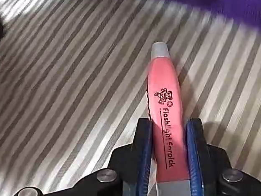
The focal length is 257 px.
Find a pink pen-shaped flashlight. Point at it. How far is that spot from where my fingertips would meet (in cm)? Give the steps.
Where the fingertips would meet: pixel (171, 130), depth ≈ 12.9 cm
Pink pen-shaped flashlight: pixel (166, 111), depth ≈ 12.1 cm
Forward = object depth - fingertip depth = 12.1 - 12.9 = -0.8 cm
Right of the fingertips ≈ -0.2 cm
Down from the fingertips ≈ -1.2 cm
Distance = sqrt(forward^2 + right^2 + down^2) = sqrt((-0.8)^2 + (-0.2)^2 + (-1.2)^2) = 1.5 cm
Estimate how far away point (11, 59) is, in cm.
16.1
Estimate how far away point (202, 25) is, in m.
0.155
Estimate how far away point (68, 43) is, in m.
0.161
